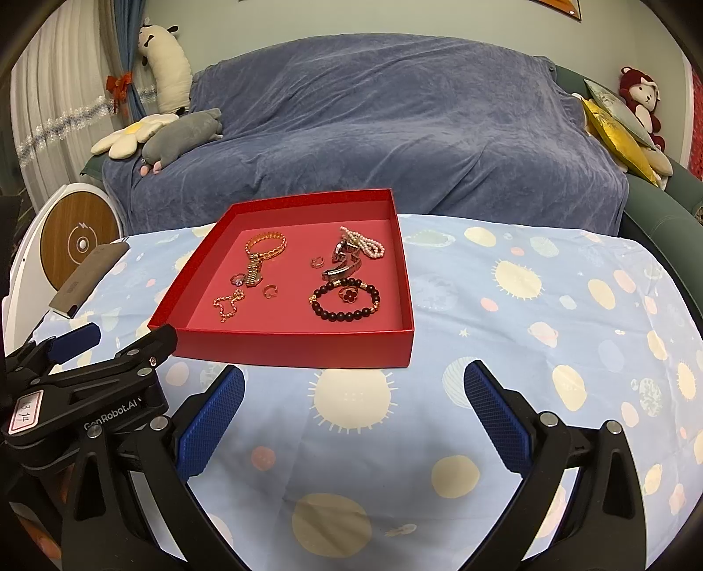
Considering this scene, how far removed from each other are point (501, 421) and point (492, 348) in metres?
0.17

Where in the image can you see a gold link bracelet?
[266, 245]

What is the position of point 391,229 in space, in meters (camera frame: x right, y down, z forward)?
(0.053, -0.075, 0.352)

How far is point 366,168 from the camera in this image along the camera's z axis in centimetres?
73.5

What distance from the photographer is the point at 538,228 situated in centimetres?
35.1

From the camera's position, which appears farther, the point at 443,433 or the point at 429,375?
the point at 429,375

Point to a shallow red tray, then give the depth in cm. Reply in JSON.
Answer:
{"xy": [289, 348], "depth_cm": 19.9}

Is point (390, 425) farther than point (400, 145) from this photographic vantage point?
No

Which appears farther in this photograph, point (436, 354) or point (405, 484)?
point (436, 354)

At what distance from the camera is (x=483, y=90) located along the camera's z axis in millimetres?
869

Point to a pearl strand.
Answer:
(364, 244)

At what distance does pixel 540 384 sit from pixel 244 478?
0.815ft

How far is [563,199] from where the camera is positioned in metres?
0.66

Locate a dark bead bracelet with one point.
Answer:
(345, 301)

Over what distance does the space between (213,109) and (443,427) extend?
1.50m

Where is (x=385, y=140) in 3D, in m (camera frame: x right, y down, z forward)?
(0.104, -0.438, 0.731)

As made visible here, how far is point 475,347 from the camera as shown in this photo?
0.717ft

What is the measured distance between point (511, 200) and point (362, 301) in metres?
0.70

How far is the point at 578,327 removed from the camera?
21.2 centimetres

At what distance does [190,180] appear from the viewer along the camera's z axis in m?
0.81

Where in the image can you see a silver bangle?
(340,270)

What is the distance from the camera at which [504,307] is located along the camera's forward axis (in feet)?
0.81

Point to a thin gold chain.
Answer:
[229,305]
